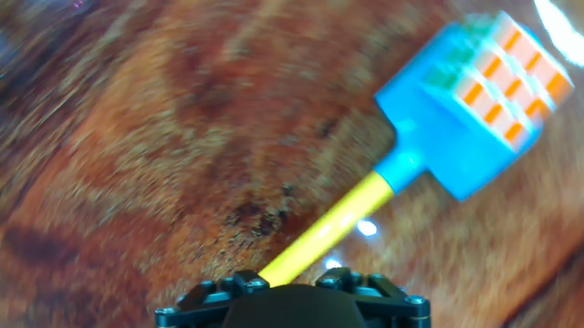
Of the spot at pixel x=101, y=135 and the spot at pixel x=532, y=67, the spot at pixel x=532, y=67 is higher.
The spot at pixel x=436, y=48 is 21 millimeters above the table.
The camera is 313 millimeters above the table.
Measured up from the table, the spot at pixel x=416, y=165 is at 19 millimeters.
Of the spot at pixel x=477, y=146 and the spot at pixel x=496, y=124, the spot at pixel x=496, y=124 is higher.
